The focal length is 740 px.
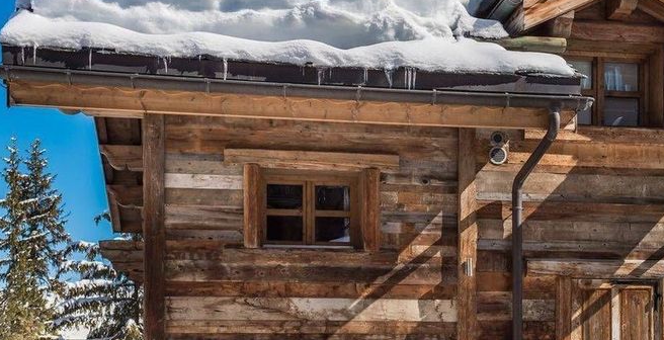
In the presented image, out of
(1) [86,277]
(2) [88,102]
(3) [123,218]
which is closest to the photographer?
(2) [88,102]

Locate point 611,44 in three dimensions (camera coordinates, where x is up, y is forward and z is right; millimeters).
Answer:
(1514, 8576, 3349)

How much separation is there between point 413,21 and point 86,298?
2127 centimetres

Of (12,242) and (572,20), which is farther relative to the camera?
(12,242)

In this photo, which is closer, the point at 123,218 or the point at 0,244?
the point at 123,218

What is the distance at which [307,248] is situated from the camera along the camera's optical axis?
25.7 feet

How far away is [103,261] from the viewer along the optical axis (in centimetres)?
2625

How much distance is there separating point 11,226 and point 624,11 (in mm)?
24896

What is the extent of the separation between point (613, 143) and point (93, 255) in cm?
2150

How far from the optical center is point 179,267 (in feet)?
25.3

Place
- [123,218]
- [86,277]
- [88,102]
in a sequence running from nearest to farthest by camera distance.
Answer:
1. [88,102]
2. [123,218]
3. [86,277]

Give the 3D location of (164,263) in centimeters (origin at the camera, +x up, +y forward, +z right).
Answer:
(-93, 769, -165)

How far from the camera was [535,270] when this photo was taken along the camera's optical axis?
800 centimetres

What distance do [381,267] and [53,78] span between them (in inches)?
141

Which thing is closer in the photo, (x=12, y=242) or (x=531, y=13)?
(x=531, y=13)

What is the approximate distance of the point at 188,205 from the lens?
7734mm

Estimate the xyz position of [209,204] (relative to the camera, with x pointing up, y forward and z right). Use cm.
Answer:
(-35, 774, -123)

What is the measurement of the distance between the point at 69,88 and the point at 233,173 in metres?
1.71

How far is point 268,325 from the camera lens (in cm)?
773

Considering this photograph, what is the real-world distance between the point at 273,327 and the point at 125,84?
9.22ft

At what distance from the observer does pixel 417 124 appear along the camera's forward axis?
24.7 ft

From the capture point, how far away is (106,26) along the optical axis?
723cm

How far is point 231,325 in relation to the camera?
304 inches
